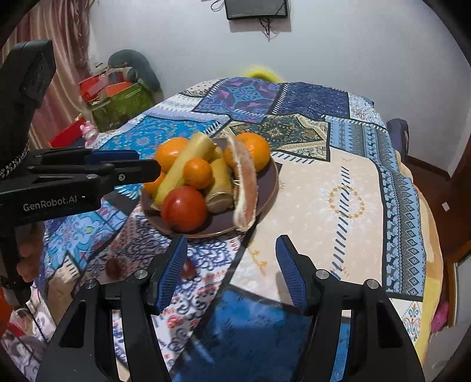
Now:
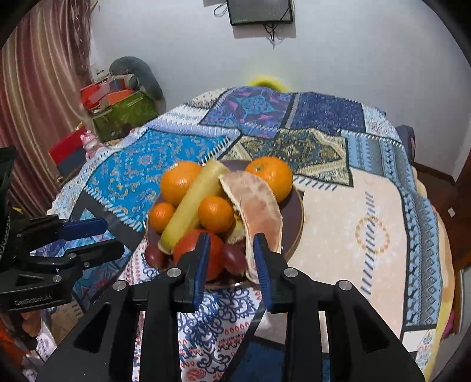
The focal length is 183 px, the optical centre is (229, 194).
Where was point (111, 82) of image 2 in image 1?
[110, 74]
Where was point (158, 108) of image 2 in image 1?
[156, 100]
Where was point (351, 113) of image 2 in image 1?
[337, 101]
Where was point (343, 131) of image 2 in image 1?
[327, 116]
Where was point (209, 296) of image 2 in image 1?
[191, 249]
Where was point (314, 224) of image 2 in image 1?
[288, 189]
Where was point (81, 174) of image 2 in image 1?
hidden
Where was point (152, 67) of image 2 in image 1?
[150, 61]
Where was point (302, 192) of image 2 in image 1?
[279, 164]
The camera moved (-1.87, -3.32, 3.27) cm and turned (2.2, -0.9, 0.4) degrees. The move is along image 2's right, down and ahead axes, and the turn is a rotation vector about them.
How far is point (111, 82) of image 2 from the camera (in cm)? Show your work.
Match in image 1: (110, 74)
Lens distortion: too large to triangulate
Depth ≈ 103.5 cm
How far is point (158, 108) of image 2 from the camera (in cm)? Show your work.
Match in image 1: (156, 100)
Lens distortion: too large to triangulate
Depth ≈ 147.9 cm
